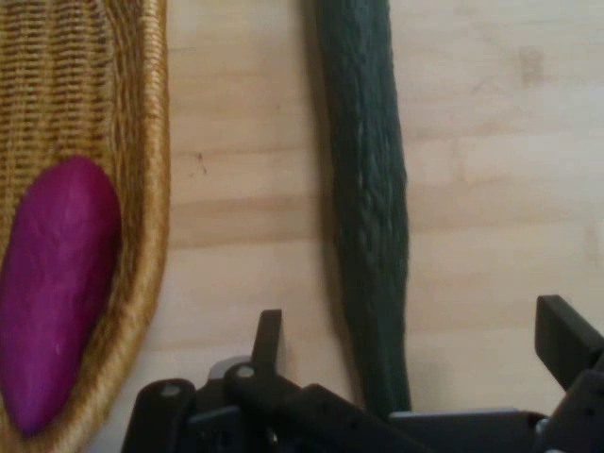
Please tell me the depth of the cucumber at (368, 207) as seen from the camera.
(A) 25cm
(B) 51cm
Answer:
A
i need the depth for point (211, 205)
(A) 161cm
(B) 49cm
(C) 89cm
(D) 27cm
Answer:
D
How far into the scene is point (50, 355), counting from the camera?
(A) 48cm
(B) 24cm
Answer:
B
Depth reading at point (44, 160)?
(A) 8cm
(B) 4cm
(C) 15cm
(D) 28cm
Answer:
D
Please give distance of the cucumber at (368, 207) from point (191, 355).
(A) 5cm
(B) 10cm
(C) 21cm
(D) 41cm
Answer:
B
